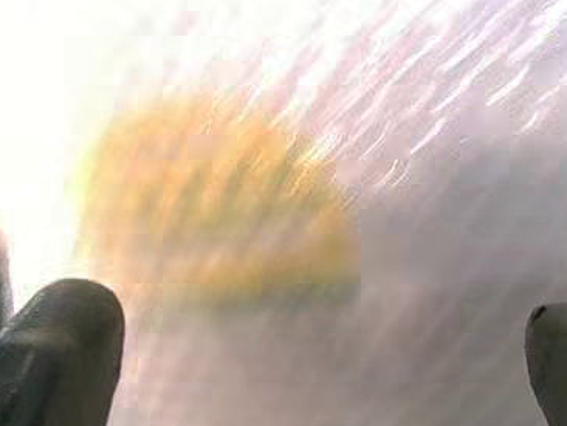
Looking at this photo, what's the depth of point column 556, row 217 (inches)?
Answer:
5.8
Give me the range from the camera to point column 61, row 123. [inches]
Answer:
6.3
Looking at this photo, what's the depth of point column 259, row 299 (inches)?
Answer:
7.0
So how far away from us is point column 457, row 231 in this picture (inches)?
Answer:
6.1
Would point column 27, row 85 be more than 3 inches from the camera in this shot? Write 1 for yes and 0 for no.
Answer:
1
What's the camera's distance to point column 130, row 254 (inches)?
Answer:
6.7
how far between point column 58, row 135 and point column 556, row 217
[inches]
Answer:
4.9
